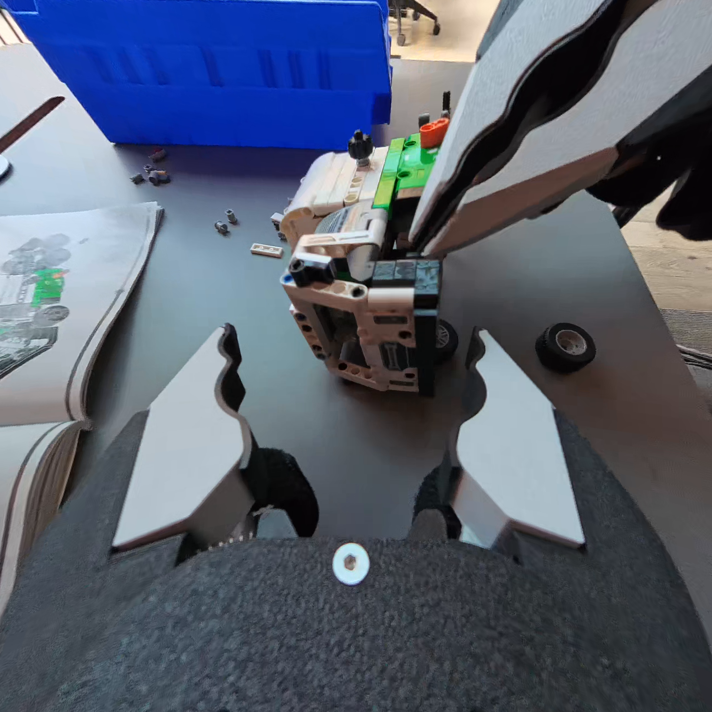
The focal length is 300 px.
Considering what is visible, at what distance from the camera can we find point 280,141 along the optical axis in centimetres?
29.7

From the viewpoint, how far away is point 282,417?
0.172 metres

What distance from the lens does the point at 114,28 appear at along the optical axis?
0.738 ft

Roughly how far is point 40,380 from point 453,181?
0.752 feet

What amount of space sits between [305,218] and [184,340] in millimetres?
113

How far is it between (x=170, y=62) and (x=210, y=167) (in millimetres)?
74

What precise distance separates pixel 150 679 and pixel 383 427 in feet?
0.451

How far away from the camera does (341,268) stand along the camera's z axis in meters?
0.127

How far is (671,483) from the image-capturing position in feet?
0.514

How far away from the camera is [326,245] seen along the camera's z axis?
0.124m

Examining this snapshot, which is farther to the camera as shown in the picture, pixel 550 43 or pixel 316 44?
pixel 316 44

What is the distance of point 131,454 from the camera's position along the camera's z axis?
2.85 inches

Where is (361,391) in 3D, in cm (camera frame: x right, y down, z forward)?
(0.3, 2.1, 18.0)

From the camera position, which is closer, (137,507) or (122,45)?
(137,507)

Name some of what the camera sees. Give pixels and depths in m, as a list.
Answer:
- open instruction booklet (57,289): 0.207 m
- blue bin (193,77): 0.251 m
- loose black wheel (564,346): 0.186 m

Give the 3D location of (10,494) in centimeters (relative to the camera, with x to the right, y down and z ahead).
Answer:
(-15.3, 6.1, 13.2)

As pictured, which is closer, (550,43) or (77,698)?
(77,698)

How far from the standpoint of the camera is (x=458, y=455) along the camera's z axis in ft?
0.238
